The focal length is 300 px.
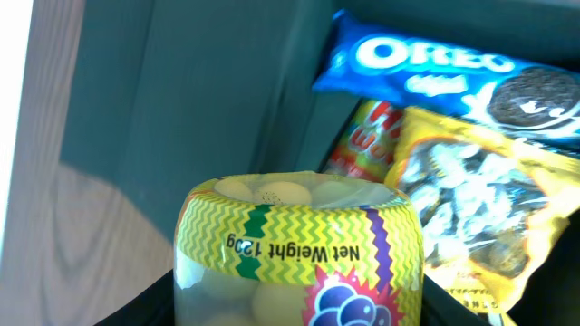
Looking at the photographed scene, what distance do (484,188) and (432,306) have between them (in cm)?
12.5

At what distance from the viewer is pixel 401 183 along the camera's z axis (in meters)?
0.17

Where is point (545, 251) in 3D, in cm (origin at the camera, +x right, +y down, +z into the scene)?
(13.2, 4.6, 15.2)

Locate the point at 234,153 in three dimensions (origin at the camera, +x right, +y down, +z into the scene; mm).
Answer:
(-35, -6, 179)

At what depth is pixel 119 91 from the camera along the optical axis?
0.920ft

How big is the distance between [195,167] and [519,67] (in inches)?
8.13

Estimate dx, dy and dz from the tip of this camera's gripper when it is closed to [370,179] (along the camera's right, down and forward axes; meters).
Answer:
(0.052, -0.023, 0.100)

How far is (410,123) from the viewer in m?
0.18

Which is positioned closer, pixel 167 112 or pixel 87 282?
pixel 167 112

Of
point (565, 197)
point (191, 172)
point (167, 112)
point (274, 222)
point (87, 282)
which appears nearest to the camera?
point (274, 222)

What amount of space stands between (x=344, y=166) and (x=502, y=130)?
0.313ft

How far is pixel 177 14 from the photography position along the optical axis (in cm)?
23.7

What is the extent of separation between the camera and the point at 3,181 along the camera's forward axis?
0.32 m

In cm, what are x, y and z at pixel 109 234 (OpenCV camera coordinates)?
(-18.5, 7.1, 29.5)

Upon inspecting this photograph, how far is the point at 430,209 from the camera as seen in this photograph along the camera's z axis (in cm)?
16.2

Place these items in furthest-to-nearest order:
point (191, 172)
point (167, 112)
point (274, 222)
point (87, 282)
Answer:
1. point (87, 282)
2. point (167, 112)
3. point (191, 172)
4. point (274, 222)

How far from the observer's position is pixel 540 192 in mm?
156

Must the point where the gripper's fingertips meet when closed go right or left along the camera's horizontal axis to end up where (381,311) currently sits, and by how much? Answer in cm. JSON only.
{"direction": "right", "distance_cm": 1.8}

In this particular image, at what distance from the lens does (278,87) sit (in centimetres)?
16.0

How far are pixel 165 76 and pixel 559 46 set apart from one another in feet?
0.86

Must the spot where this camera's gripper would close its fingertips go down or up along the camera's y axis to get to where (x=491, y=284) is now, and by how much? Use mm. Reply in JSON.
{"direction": "down", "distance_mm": 32}

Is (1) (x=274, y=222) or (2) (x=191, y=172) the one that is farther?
(2) (x=191, y=172)

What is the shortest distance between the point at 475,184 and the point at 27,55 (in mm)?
423

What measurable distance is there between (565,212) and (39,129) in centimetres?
44.5

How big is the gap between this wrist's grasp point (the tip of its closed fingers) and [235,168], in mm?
93

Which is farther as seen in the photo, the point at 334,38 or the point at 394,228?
the point at 334,38

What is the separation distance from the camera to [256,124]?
16.8 centimetres
